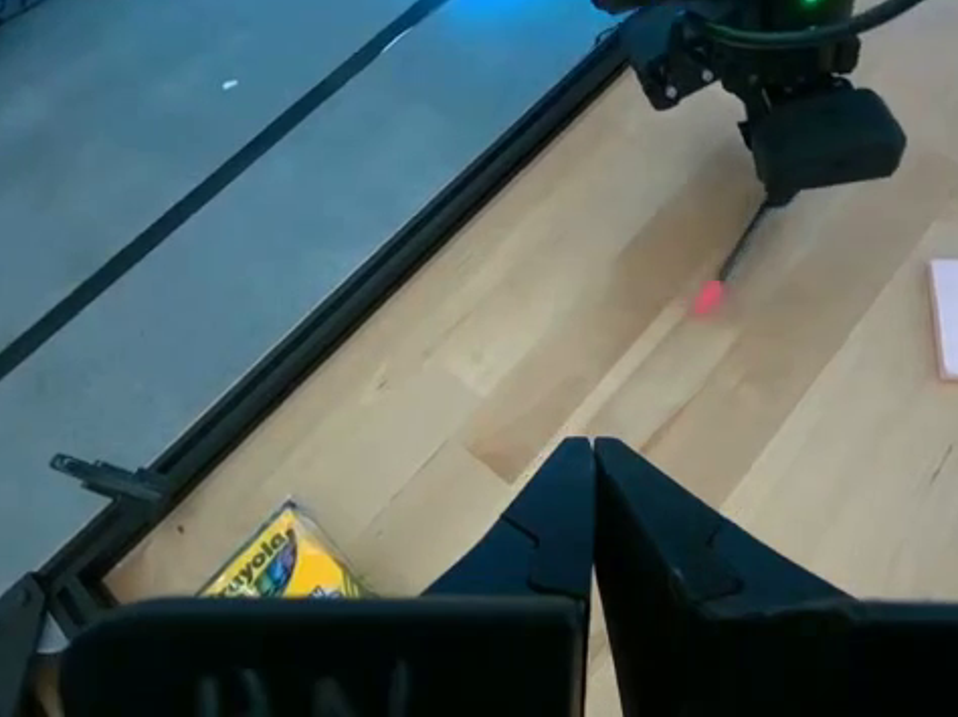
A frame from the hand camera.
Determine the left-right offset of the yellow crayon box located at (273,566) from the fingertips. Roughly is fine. Best guess: 6 in left.
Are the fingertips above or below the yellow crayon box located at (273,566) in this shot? In the shot, the fingertips are above the yellow crayon box located at (273,566).
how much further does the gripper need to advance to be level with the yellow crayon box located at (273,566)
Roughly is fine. 7 in or so.
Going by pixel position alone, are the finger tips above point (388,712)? Yes.
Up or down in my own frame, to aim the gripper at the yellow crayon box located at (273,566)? Shift down.
